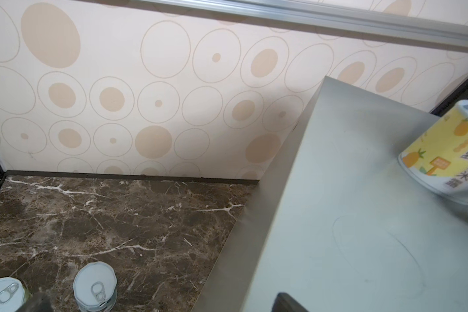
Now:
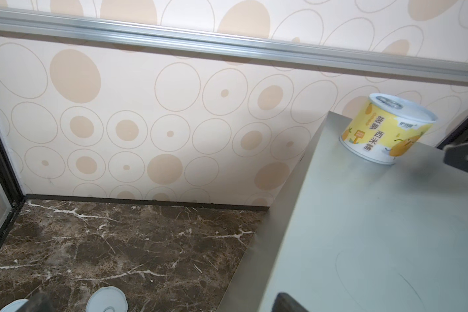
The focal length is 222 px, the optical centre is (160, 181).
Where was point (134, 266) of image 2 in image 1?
[123, 241]
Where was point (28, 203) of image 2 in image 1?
[9, 179]
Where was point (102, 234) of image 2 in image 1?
[89, 210]
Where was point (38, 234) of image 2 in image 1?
[21, 211]
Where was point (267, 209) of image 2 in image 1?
[257, 182]
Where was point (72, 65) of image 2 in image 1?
[46, 22]
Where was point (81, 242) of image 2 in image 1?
[67, 219]
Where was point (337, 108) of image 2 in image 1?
[332, 74]
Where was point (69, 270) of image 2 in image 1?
[55, 247]
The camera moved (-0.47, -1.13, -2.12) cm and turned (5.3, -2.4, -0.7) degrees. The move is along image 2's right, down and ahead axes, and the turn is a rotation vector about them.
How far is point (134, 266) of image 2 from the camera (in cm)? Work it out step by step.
Match in image 1: (123, 241)
Lens distortion: small, but non-square pixels can throw off triangulation
Estimated depth ~ 53.2 cm
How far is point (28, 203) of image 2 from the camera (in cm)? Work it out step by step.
Match in image 1: (9, 179)
Lens distortion: small
Without the rotation = (9, 179) rotated by (-5.3, 2.4, 0.7) degrees = (22, 198)
Parallax in x = 22 - 28 = -6 px, too small to triangulate
Estimated depth ~ 63.0 cm
